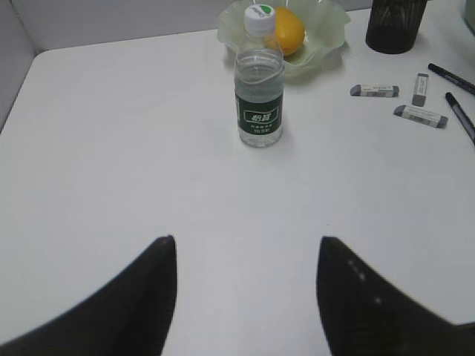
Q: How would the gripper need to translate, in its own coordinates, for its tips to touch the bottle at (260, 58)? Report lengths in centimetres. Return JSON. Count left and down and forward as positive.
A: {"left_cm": -2.0, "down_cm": -4.1, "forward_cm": 31.3}
